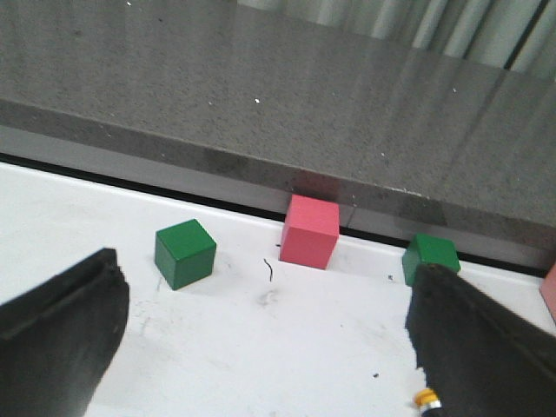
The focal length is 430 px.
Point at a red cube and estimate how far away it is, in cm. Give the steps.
Location: (311, 228)
Edge pixels: (304, 265), (317, 199)
Span in pixels = sqrt((317 - 304)**2 + (265 - 199)**2) = 67 px
Actual span ~ 8.1 cm
Distance from the camera = focal length * actual span / span in pixels = 430 * 8.1 / 67 = 52.0 cm
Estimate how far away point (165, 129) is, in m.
0.524
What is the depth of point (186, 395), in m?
0.372
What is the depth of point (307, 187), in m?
0.534
